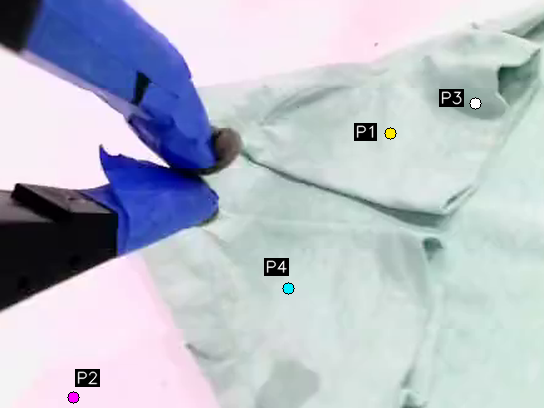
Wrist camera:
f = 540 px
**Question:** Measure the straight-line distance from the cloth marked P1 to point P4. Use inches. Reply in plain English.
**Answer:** Somewhere around 2.8 inches.

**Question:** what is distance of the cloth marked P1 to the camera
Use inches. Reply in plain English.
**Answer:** Approximately 7.7 inches.

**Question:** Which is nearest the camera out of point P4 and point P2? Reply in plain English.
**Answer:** The closer one is point P4.

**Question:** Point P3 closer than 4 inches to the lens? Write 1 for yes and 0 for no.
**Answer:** 0

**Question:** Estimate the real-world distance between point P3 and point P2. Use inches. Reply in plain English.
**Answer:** They're about 7.6 inches apart.

